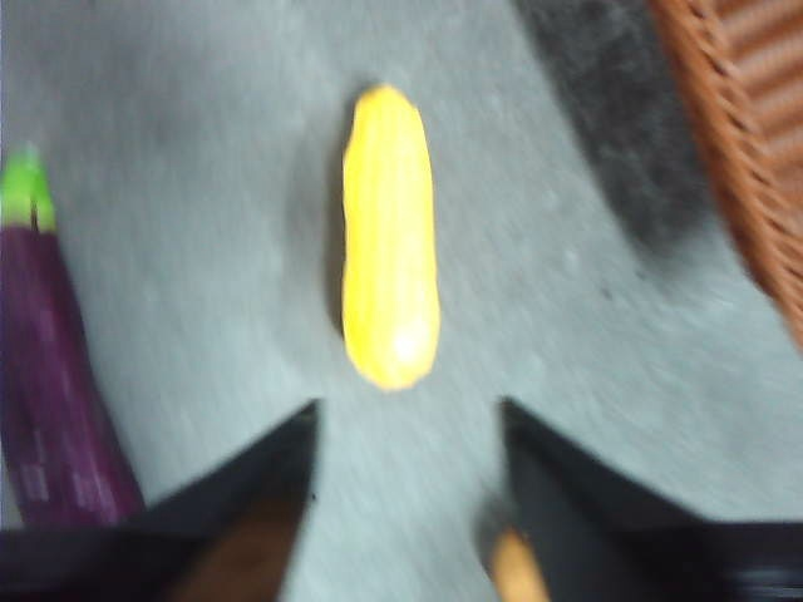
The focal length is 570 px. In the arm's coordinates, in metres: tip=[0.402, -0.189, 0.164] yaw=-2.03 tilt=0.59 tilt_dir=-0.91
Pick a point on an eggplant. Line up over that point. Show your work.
Eggplant: at (57, 390)
Where the gripper would land: (327, 407)
Gap right in the image ≈ -0.106 m
Gap up in the image ≈ 0.008 m
Image right, in the arm's axes = (cos(yaw), sin(yaw)) = (cos(-2.03), sin(-2.03)) = (-0.443, -0.896)
Image up, in the arm's axes = (-sin(yaw), cos(yaw)) = (0.896, -0.443)
Move = gap right × image right + gap up × image up = -0.106 × (-0.443, -0.896) + 0.008 × (0.896, -0.443) = (0.054, 0.091) m
New position = tip + move = (0.402, -0.189) + (0.054, 0.091) = (0.456, -0.098) m
Distance to move = √(0.054² + 0.091²) = 0.106 m
Lined up before moving (within 0.02 m)? 0.106 ≥ 0.02, so no
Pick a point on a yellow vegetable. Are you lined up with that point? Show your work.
Yellow vegetable: at (390, 240)
Where the gripper would land: (327, 407)
Gap right in the image ≈ 0.020 m
Gap up in the image ≈ 0.070 m
Image right, in the arm's axes = (cos(yaw), sin(yaw)) = (cos(-2.03), sin(-2.03)) = (-0.443, -0.896)
Image up, in the arm's axes = (-sin(yaw), cos(yaw)) = (0.896, -0.443)
Move = gap right × image right + gap up × image up = 0.020 × (-0.443, -0.896) + 0.070 × (0.896, -0.443) = (0.054, -0.049) m
New position = tip + move = (0.402, -0.189) + (0.054, -0.049) = (0.456, -0.238) m
Distance to move = √(0.054² + (-0.049)²) = 0.073 m
Lined up (within 0.02 m)? 0.073 ≥ 0.02, so no
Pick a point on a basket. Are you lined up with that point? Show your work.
Basket: at (747, 139)
Where the gripper would land: (327, 407)
Gap right in the image ≈ 0.174 m
Gap up in the image ≈ 0.116 m
Image right, in the arm's axes = (cos(yaw), sin(yaw)) = (cos(-2.03), sin(-2.03)) = (-0.443, -0.896)
Image up, in the arm's axes = (-sin(yaw), cos(yaw)) = (0.896, -0.443)
Move = gap right × image right + gap up × image up = 0.174 × (-0.443, -0.896) + 0.116 × (0.896, -0.443) = (0.027, -0.207) m
New position = tip + move = (0.402, -0.189) + (0.027, -0.207) = (0.429, -0.396) m
Distance to move = √(0.027² + (-0.207)²) = 0.209 m
Lined up (within 0.02 m)? 0.209 ≥ 0.02, so no
